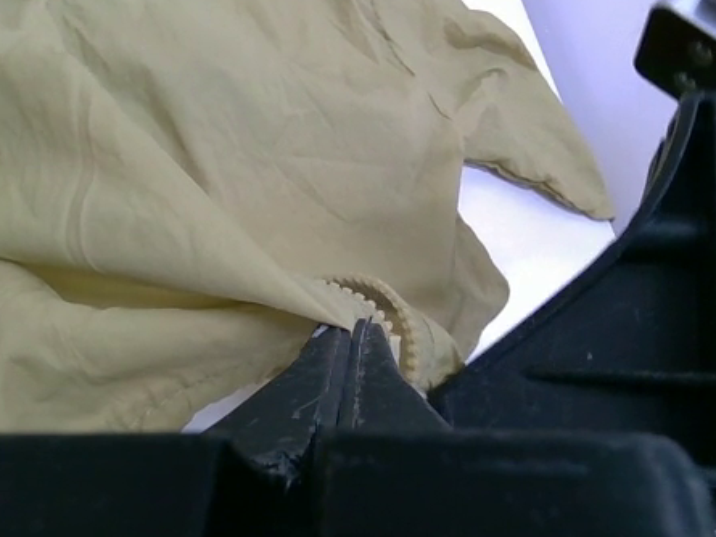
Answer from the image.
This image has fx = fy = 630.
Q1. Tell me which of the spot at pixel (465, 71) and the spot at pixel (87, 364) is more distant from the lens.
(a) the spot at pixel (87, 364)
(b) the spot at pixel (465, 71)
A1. (b)

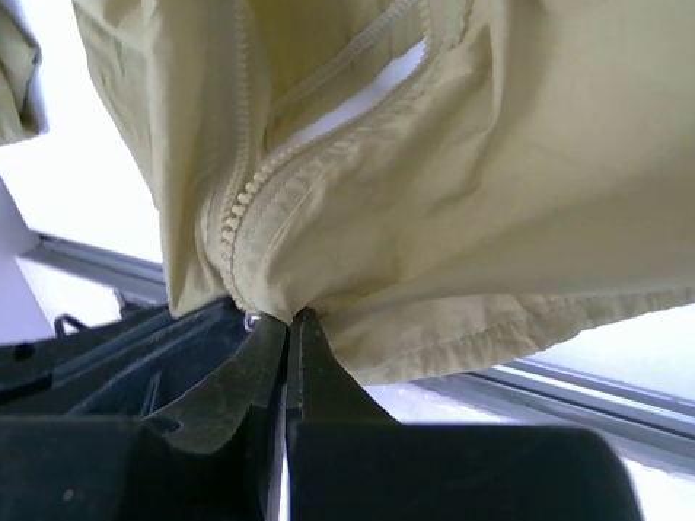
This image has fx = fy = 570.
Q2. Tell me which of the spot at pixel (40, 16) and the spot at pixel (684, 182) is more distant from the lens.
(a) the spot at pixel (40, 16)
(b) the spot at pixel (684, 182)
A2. (a)

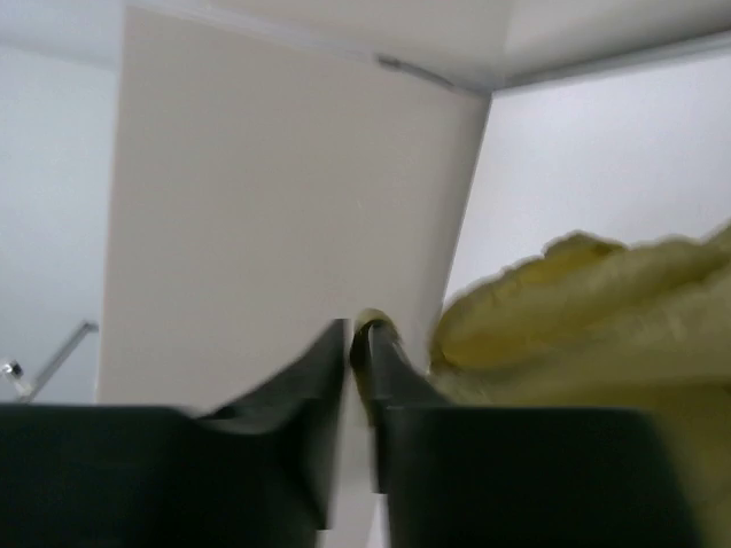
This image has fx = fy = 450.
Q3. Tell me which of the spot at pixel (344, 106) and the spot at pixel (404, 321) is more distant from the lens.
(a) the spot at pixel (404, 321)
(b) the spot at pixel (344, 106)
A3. (a)

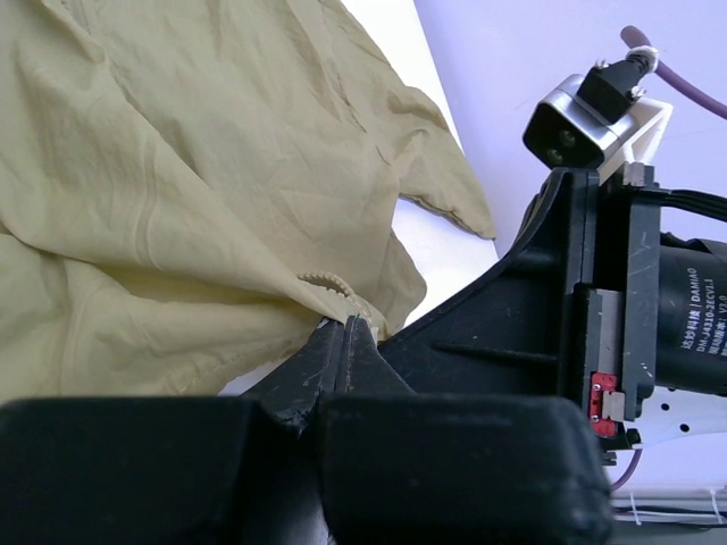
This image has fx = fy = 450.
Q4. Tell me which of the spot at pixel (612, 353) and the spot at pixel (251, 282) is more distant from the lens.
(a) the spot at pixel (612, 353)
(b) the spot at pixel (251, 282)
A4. (b)

